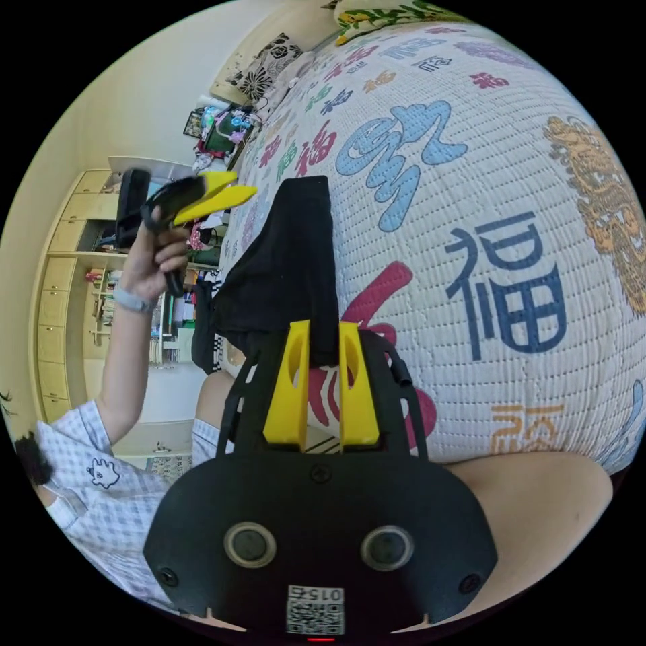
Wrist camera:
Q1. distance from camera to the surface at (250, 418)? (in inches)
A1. 2.5

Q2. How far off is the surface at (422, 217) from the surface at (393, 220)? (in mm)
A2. 29

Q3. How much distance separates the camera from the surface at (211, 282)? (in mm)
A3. 630

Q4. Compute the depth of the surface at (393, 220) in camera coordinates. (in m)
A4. 0.149

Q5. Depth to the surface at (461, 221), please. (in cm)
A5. 10.4

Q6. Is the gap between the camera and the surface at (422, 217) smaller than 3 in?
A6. No

